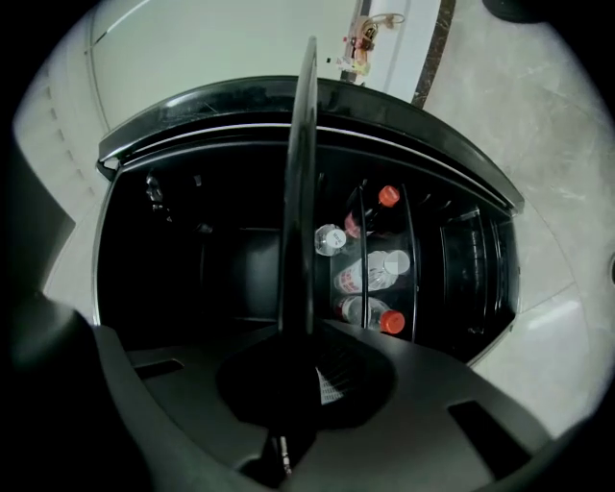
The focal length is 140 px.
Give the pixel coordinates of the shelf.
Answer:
[303, 192]

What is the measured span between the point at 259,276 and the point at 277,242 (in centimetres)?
11.4

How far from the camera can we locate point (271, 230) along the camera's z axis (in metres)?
0.438

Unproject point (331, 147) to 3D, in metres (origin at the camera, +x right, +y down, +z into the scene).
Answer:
(0.026, -0.123, 0.157)

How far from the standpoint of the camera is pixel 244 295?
0.407 meters

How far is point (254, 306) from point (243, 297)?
0.041m

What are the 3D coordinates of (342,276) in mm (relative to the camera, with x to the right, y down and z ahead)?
(72, 62, 310)

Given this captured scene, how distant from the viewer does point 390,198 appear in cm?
18.6

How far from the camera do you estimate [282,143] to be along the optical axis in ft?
0.507

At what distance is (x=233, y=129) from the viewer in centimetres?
13.6

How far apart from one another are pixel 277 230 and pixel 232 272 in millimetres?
191

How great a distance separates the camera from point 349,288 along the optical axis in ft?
0.931

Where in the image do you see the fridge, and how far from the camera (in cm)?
(191, 258), 35.4 cm

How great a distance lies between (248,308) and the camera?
0.403 meters

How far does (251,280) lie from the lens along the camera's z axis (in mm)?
416
